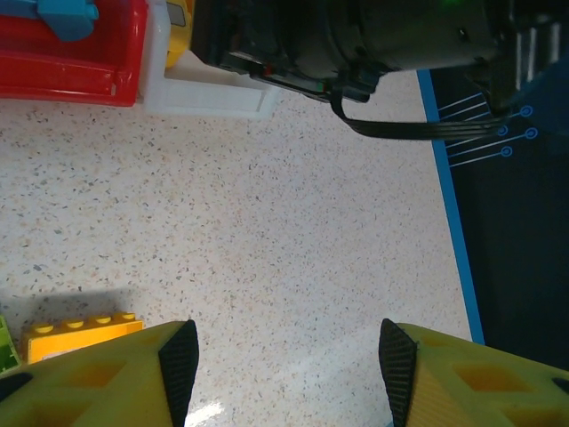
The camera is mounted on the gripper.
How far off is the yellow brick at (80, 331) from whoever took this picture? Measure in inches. Approx. 8.2 in.
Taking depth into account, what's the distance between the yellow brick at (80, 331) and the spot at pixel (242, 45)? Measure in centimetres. Approx. 18.9 cm.
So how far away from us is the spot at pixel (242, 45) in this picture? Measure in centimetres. Approx. 17.1 cm.
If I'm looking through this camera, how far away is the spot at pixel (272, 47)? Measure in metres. Approx. 0.179 m.
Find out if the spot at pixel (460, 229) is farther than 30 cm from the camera Yep.
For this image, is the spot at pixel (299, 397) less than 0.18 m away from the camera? Nope.
